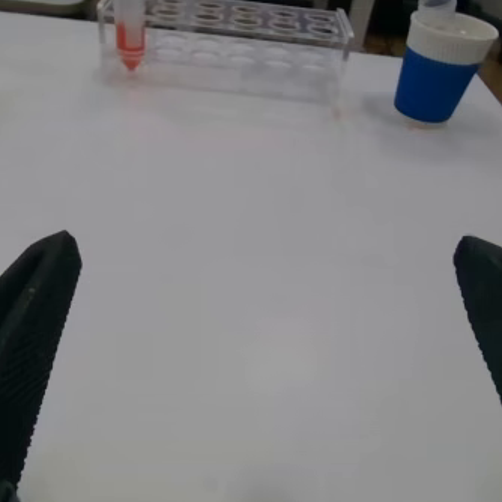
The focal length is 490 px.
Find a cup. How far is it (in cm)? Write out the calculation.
Location: (450, 45)
Edge pixels: (403, 60), (474, 74)
Size in pixels = sqrt((474 - 403)^2 + (74 - 60)^2) = 72 px
Physical size ≈ 6.7 cm
Depth = focal length * physical size / size in pixels = 490 * 6.7 / 72 = 45.6 cm
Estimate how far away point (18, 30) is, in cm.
58.2
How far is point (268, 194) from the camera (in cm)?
38.8
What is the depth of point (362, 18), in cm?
168.7
